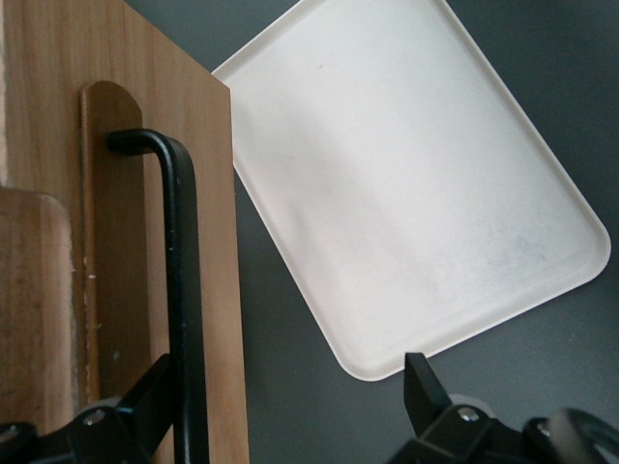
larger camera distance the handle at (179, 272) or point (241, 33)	point (241, 33)
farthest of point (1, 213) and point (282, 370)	point (282, 370)
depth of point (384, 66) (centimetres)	37.6
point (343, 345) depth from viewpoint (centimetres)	38.7
